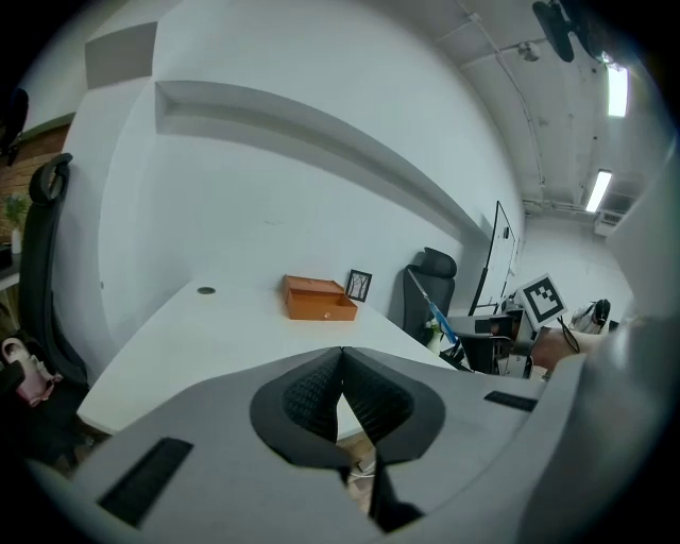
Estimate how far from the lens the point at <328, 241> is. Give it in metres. Around 0.768 metres
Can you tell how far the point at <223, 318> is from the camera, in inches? Around 15.7 inches
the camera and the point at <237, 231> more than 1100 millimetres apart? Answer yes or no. No
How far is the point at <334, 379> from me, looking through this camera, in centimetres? Around 9.3 centimetres
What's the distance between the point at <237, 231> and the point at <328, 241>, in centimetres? Around 41.0 centimetres
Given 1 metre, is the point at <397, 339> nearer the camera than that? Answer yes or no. Yes
